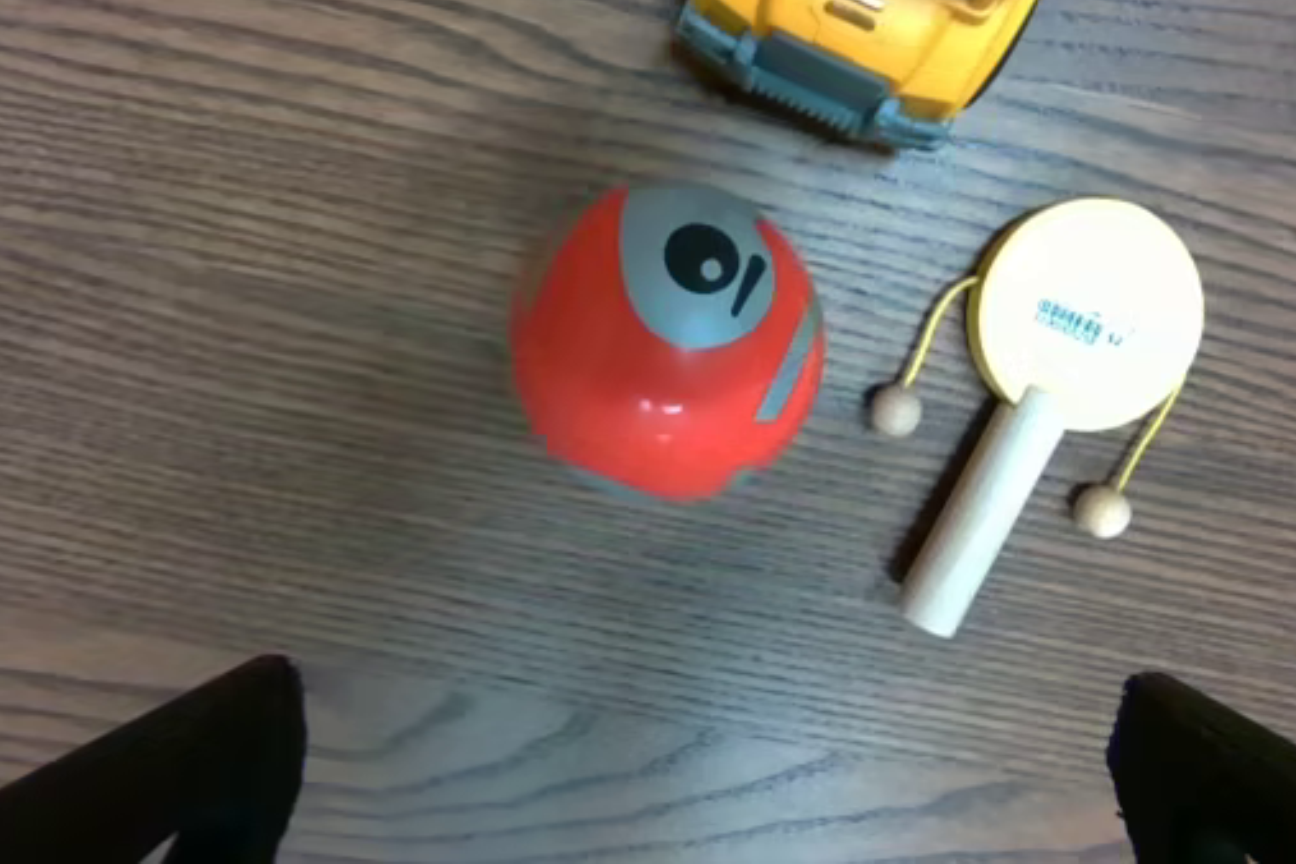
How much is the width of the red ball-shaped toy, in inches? 2.0 inches
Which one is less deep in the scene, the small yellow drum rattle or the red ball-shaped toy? The red ball-shaped toy
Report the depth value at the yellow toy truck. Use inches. 5.4 inches
